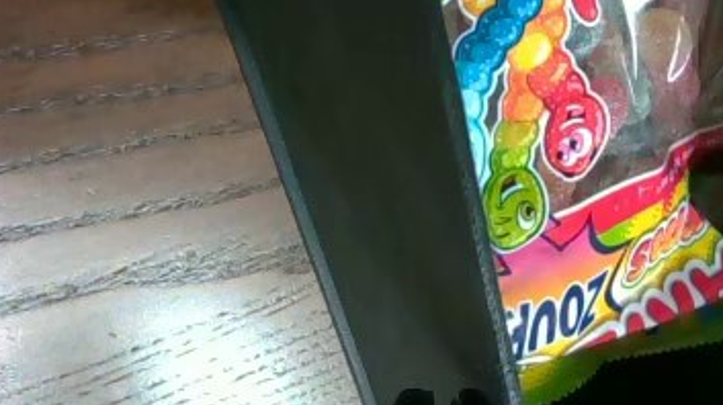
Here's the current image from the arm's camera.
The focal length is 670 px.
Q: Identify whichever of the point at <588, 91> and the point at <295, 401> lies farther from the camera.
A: point at <295, 401>
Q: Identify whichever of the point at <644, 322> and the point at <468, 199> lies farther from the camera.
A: point at <644, 322>
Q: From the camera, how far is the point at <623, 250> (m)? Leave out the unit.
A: 0.156
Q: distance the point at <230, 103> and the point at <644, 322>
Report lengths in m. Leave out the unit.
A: 0.115
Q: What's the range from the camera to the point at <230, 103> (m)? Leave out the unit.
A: 0.141
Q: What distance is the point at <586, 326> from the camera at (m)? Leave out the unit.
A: 0.157
